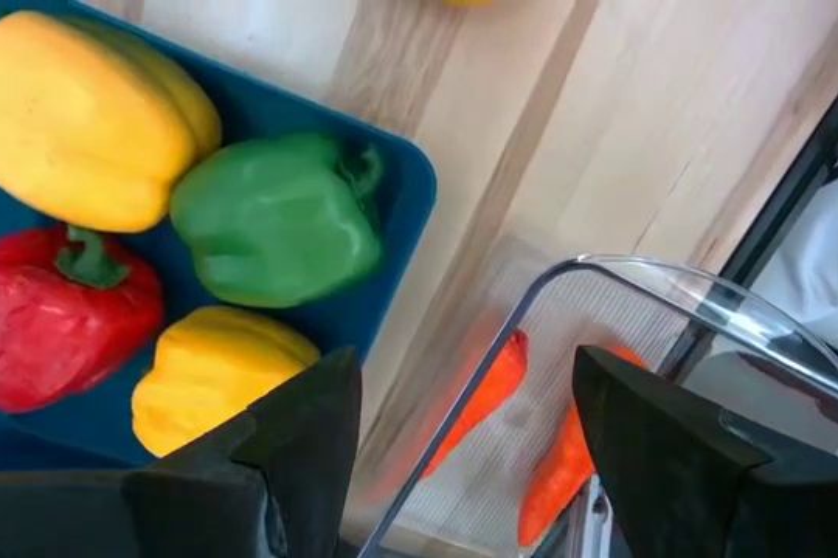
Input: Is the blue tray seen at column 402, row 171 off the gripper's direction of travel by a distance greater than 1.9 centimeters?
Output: Yes
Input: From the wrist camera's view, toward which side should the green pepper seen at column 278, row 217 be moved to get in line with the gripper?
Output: Right
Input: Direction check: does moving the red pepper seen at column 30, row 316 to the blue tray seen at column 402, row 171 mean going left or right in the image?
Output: Right
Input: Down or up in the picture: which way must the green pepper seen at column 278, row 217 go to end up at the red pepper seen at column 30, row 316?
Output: Down
